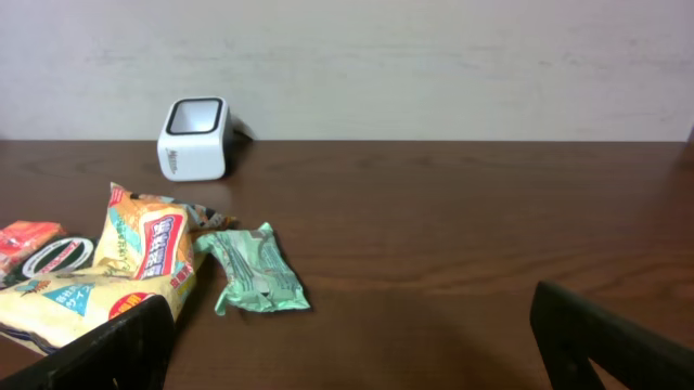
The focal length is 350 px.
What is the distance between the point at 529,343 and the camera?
27.2cm

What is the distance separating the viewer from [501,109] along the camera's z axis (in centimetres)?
59.4

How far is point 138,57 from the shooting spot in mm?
567

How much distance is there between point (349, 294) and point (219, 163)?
281 millimetres

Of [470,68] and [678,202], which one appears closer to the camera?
[678,202]

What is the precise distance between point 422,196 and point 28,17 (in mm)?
658

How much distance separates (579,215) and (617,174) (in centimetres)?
15.0

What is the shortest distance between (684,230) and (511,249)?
0.208 meters

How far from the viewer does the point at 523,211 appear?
427 millimetres

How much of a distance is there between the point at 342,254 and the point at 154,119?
46.2cm

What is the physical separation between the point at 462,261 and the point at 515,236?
0.263 ft

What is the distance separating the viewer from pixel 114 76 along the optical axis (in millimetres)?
582

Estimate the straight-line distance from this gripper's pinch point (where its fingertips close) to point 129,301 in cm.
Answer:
22.4

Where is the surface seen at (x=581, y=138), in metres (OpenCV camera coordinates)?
(0.419, -0.098, 0.614)

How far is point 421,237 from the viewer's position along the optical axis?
1.268ft

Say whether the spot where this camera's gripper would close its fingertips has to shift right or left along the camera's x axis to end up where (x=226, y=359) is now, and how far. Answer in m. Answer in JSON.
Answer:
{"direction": "left", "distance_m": 0.089}

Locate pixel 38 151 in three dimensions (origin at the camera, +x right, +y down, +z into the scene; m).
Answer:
(-0.531, -0.074, 0.606)

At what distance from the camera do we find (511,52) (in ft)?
1.795

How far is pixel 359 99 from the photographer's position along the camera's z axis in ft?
1.937

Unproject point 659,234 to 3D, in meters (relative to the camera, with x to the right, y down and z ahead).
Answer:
(0.350, 0.046, 0.386)

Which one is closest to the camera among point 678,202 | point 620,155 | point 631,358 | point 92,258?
point 631,358

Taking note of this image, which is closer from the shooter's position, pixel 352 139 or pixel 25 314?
pixel 25 314

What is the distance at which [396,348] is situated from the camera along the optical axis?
0.271 metres

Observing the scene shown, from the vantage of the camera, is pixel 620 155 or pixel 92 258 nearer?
pixel 92 258

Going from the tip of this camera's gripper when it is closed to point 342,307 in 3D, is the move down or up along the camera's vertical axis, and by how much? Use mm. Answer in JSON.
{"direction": "down", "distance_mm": 64}

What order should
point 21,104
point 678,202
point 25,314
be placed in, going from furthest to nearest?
point 21,104 → point 678,202 → point 25,314

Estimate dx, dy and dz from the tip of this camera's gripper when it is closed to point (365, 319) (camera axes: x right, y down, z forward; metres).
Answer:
(0.019, 0.071, 0.201)
